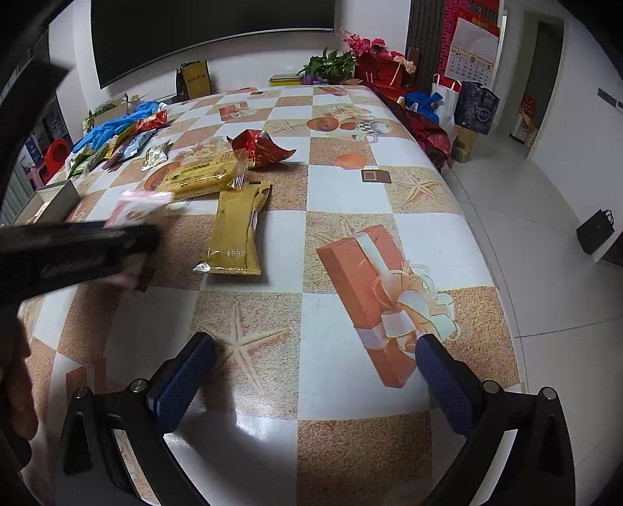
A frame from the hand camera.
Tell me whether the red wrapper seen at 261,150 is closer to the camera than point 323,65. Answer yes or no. Yes
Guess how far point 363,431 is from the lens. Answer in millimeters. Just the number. 86
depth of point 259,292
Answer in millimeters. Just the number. 129
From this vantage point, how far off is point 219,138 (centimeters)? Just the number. 24.8
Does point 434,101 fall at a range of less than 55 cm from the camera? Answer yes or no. No
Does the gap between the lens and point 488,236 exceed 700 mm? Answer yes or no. Yes
